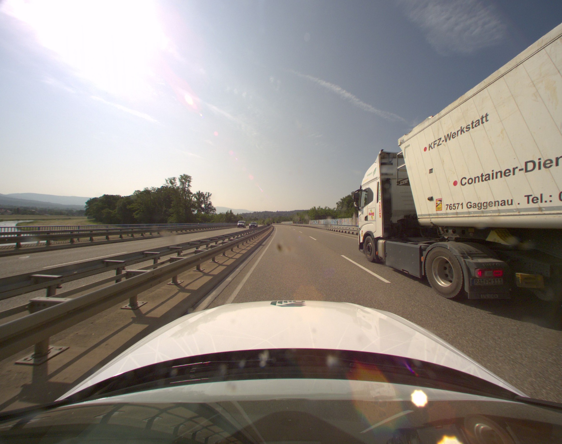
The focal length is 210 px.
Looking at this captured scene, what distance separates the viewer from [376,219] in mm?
7383

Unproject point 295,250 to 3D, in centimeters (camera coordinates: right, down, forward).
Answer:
(55, 157, 1133)

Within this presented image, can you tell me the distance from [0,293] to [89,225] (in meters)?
16.2

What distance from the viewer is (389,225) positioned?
6411mm

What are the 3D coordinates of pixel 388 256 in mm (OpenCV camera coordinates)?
(3195, 1097, 6478)

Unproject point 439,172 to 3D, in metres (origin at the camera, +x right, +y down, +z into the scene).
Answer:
(3.18, -0.98, 4.31)

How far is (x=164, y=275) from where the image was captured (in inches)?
154

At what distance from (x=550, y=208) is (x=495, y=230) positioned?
179cm

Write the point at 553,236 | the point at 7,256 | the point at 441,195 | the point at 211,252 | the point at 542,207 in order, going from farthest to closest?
the point at 7,256 > the point at 211,252 > the point at 441,195 > the point at 553,236 > the point at 542,207

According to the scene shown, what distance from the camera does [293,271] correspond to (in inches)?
252

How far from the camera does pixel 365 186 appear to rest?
8.06m

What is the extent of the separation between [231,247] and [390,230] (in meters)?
5.90

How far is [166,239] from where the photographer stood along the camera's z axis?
1989cm

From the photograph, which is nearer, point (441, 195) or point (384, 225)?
point (441, 195)

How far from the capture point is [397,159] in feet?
21.3

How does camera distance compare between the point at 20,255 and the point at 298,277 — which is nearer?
the point at 298,277

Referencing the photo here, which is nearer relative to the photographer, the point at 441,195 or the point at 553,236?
the point at 553,236

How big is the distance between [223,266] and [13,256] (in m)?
10.6

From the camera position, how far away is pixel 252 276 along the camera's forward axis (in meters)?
5.86

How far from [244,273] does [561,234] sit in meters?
6.13

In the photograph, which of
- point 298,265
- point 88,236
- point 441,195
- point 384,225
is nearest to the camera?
point 441,195

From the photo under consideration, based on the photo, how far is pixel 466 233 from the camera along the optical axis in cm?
461

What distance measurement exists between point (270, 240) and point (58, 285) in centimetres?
1381
